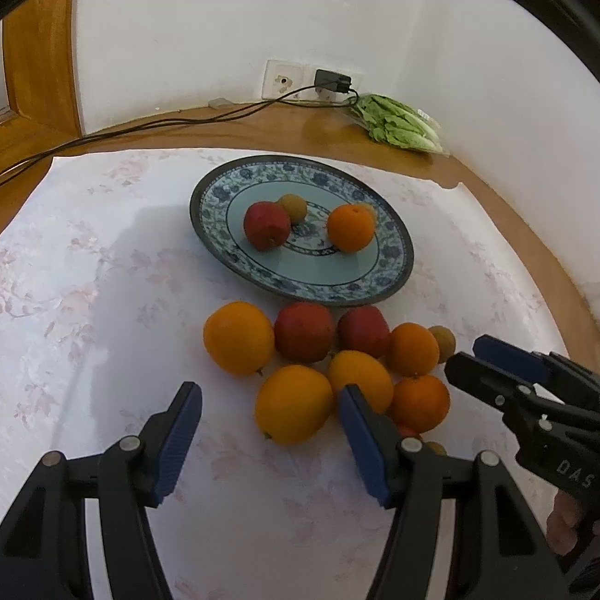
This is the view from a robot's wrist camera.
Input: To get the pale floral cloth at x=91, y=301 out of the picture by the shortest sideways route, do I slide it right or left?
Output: left
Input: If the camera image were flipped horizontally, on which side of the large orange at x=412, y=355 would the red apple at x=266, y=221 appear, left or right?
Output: right
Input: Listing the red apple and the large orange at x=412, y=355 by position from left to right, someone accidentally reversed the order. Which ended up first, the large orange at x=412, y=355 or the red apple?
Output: the large orange
